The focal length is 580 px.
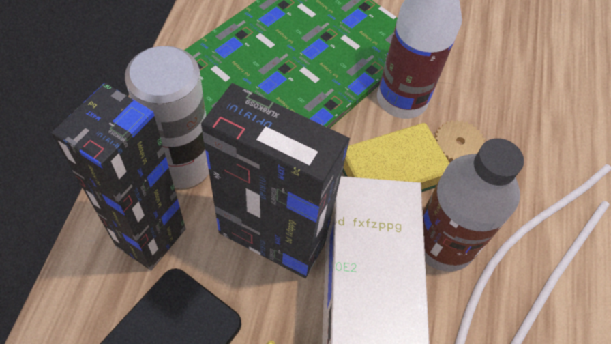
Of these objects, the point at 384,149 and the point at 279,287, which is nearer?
the point at 279,287

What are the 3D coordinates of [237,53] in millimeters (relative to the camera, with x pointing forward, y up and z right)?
(588, 120, -69)

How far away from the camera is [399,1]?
65.6cm

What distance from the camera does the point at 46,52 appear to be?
1.583 metres

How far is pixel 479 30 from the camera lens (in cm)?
64.1

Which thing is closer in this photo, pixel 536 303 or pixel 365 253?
pixel 365 253

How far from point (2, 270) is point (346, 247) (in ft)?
3.661

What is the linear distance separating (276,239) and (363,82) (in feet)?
0.687

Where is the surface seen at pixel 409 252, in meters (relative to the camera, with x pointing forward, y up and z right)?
(0.417, -0.058, 0.075)

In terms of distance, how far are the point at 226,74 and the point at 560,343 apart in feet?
1.260

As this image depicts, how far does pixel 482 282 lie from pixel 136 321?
28.3cm

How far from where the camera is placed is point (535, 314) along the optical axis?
0.476 metres

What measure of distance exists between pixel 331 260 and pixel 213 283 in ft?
0.354

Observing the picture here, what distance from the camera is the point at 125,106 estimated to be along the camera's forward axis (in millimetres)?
351

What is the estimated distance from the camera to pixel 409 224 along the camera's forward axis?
0.428m

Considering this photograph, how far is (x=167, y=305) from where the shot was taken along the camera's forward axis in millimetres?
459

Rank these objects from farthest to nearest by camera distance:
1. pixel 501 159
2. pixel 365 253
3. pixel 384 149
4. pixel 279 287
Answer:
pixel 384 149 > pixel 279 287 > pixel 365 253 > pixel 501 159

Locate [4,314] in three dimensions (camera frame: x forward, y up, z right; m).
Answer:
(1.228, -0.301, -0.637)

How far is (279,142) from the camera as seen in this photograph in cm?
35.2

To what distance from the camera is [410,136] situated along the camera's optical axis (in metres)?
0.533

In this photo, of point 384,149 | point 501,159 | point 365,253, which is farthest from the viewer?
point 384,149

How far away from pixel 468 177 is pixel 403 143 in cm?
12.9

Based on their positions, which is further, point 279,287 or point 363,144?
point 363,144
